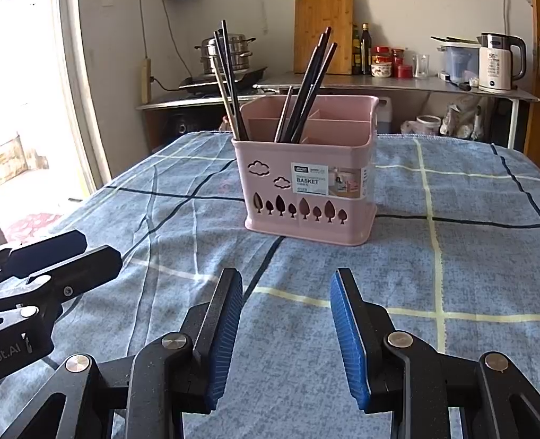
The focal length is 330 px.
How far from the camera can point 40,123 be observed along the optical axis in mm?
2511

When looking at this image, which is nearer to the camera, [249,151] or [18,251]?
[18,251]

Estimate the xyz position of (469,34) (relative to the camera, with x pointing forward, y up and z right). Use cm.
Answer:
(119.0, 89.5, 97.6)

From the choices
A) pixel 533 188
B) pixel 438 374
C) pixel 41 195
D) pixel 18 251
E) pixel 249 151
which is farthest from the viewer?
pixel 41 195

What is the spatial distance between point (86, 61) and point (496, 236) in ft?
5.026

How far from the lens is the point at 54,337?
24.5 centimetres

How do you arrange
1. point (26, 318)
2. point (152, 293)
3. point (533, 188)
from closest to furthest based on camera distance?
point (26, 318)
point (152, 293)
point (533, 188)

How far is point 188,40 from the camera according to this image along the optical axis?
5.582 ft

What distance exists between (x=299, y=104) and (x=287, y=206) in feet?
0.386

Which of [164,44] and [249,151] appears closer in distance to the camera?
[249,151]

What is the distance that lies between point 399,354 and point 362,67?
64.27 inches

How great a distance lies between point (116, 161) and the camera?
1.443 metres

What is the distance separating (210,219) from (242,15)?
159.6cm

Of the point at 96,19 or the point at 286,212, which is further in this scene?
the point at 96,19

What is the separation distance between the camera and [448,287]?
0.834 feet

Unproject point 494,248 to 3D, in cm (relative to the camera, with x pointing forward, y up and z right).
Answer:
(28.6, -3.5, 23.7)

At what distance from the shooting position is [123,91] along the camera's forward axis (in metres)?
1.371

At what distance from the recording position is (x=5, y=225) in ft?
6.446

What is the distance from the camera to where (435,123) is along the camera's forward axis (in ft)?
4.476

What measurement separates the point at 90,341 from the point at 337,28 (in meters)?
1.610

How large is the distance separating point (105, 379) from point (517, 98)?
4.497ft

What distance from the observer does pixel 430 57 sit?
132.7 centimetres

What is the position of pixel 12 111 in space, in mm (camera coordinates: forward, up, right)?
(2723, 1156, -2981)
